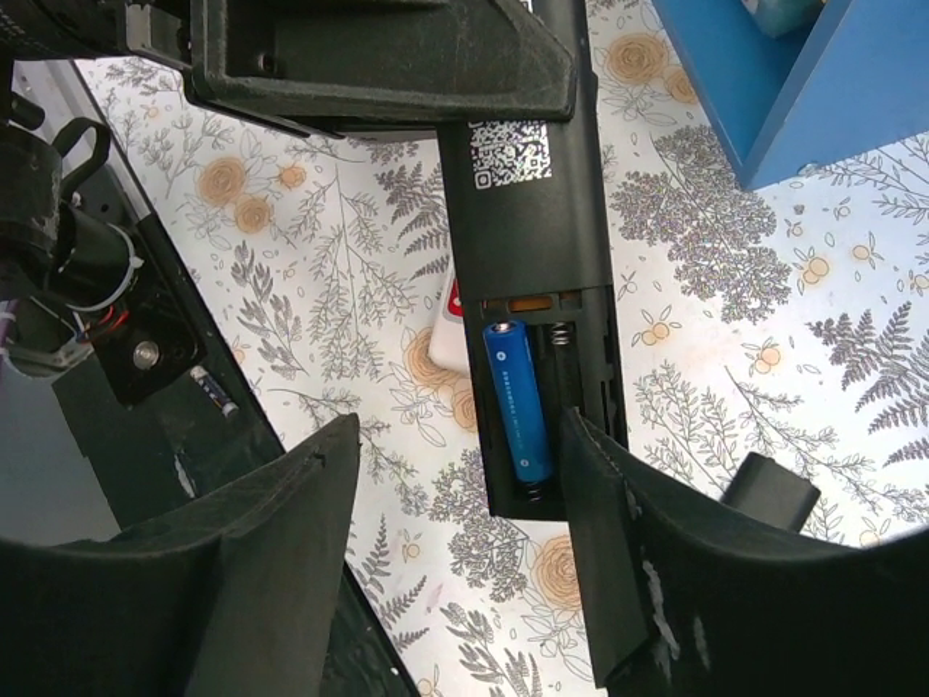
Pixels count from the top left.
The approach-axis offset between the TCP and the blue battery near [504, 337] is 1.0cm.
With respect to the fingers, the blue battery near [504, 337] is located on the right.
